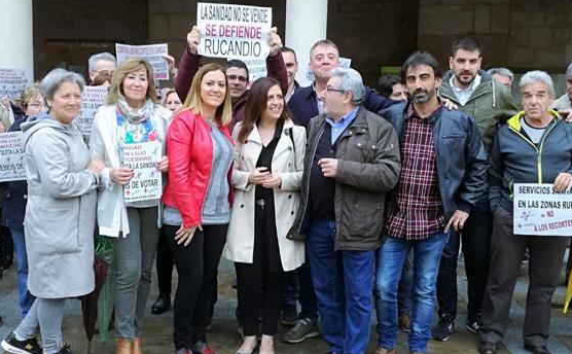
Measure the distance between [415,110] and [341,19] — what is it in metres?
9.30

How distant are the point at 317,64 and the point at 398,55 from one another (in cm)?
868

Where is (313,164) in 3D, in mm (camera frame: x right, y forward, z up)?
(179, 4027, 84)

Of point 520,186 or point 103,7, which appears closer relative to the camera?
point 520,186

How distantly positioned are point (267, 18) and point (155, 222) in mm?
1959

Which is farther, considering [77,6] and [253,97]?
[77,6]

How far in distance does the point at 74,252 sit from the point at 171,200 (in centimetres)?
67

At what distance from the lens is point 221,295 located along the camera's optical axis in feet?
18.6

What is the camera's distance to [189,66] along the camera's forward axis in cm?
445

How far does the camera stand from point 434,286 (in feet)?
13.5

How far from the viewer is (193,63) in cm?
447

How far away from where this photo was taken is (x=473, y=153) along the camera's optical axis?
4079 mm

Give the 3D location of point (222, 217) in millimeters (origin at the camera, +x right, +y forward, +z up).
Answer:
(-418, 4066, -269)

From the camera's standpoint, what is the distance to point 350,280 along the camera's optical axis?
4033 millimetres

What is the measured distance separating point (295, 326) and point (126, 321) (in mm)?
1332

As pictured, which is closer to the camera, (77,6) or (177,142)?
(177,142)

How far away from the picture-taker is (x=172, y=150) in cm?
389

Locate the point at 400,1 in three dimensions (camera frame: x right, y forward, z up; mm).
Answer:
(2392, 12772, 3659)

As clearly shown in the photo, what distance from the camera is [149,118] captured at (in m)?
3.98

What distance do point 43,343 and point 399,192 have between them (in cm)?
252

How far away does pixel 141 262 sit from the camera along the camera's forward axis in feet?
13.3
